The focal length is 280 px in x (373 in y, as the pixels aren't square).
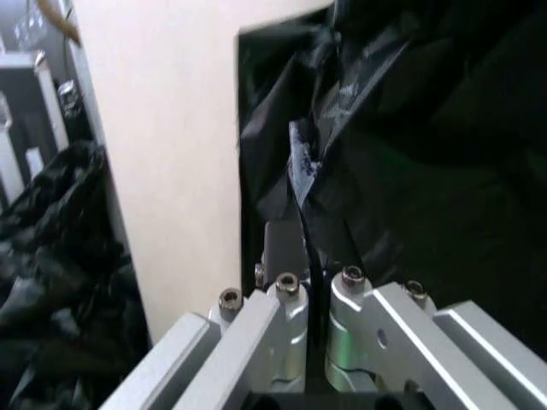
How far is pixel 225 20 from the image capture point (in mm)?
392

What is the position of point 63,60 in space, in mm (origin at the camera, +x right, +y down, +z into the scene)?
(-901, -478, 1202)

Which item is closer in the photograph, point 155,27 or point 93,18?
point 155,27

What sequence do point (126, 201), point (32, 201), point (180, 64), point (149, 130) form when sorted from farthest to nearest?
1. point (32, 201)
2. point (126, 201)
3. point (149, 130)
4. point (180, 64)

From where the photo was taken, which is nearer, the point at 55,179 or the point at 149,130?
the point at 149,130

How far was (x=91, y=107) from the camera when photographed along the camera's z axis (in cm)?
115.6

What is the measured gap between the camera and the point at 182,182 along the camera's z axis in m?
0.520

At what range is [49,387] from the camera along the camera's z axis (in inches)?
23.19

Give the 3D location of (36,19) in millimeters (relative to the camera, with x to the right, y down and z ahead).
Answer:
(-1056, -634, 1247)

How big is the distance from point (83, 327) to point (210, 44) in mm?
559

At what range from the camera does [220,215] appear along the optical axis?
0.486 meters

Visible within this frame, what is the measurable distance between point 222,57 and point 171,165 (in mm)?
196

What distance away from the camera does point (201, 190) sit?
49.8cm

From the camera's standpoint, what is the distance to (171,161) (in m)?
0.524

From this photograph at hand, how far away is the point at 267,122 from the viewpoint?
27.3 cm

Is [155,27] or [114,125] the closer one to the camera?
[155,27]

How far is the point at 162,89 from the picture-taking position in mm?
491

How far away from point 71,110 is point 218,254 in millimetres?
1070

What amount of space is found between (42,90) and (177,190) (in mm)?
703

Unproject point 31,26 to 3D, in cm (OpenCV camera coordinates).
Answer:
(-111.0, -62.8, 128.3)

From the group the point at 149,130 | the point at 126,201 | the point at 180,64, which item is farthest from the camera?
the point at 126,201

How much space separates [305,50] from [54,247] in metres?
0.843

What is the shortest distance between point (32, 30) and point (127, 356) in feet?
4.277
